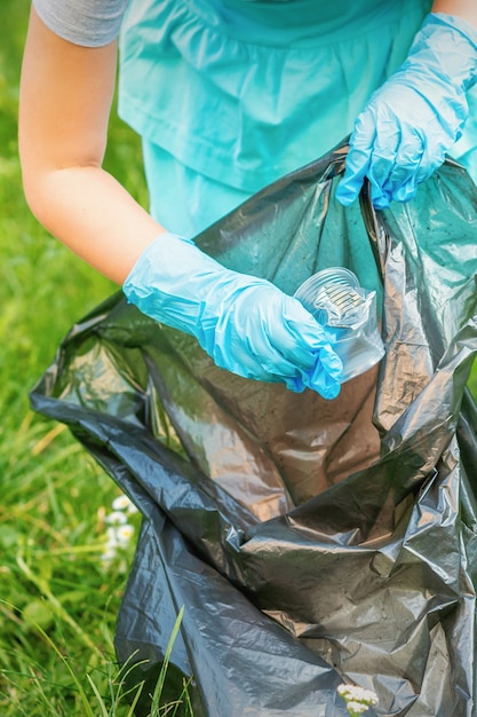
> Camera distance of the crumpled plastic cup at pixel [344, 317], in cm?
approx. 115.3 centimeters
